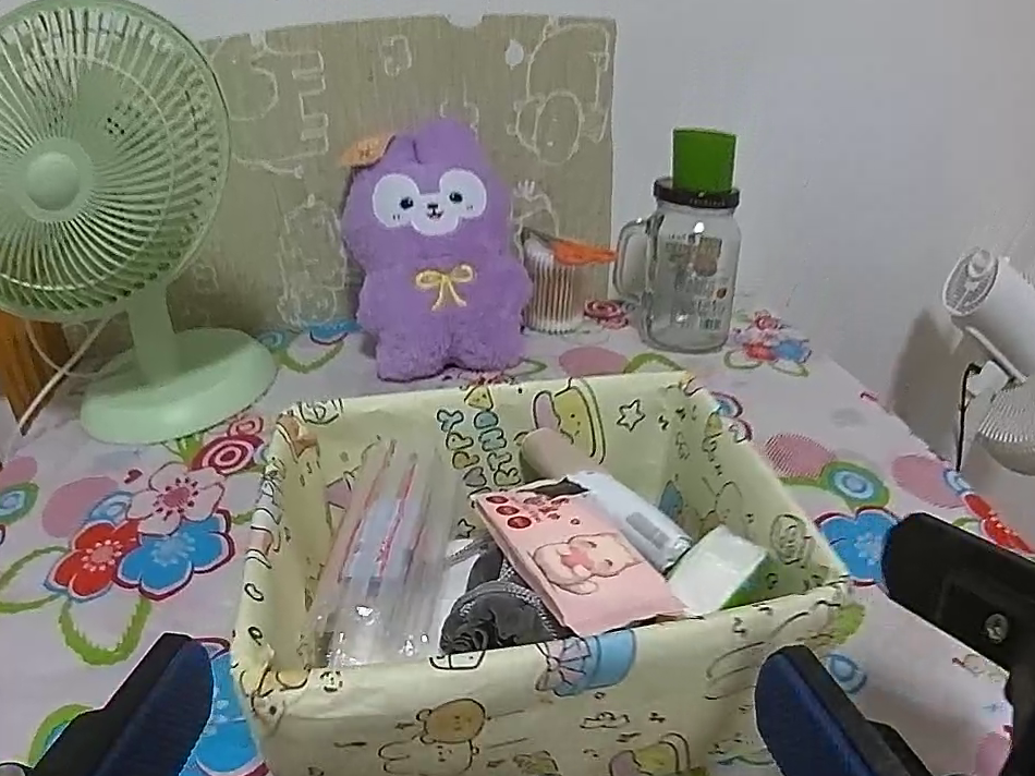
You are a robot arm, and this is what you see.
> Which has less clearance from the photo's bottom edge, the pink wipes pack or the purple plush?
the pink wipes pack
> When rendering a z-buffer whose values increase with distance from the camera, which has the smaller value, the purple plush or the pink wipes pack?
the pink wipes pack
